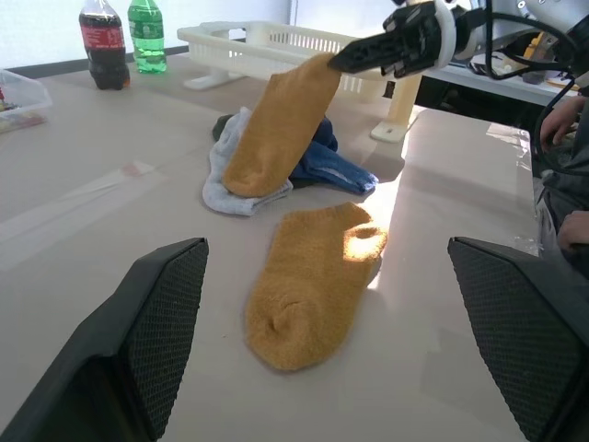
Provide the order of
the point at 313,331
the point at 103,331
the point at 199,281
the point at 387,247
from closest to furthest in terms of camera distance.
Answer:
1. the point at 103,331
2. the point at 199,281
3. the point at 313,331
4. the point at 387,247

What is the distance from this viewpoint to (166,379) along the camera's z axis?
0.235 feet

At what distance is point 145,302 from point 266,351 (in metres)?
0.176

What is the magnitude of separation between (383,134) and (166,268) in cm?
53.3

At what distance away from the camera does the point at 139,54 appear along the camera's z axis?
696 mm

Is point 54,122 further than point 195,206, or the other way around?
point 54,122

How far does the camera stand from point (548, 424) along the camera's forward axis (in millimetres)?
63

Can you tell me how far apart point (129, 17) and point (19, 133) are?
334mm

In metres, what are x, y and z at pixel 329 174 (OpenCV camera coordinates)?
(0.038, -0.055, 0.409)

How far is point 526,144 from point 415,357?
21.98 inches

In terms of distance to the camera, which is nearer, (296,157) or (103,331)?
(103,331)

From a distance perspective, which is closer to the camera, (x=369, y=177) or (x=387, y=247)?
(x=387, y=247)

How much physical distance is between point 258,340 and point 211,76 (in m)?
0.626

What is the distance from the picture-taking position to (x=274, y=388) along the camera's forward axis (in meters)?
0.211

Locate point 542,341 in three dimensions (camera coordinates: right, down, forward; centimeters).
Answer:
(4.4, 2.1, 6.5)

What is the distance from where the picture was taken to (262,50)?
51.8 cm

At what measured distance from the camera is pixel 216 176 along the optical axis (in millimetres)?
396

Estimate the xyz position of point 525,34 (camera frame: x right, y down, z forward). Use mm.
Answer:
(225, -186, 353)

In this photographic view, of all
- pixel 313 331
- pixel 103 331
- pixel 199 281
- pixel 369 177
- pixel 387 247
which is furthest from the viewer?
pixel 369 177

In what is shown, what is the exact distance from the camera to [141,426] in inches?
2.53

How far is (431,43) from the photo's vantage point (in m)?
0.341

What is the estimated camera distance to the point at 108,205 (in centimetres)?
34.3

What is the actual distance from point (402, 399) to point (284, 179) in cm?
23.9
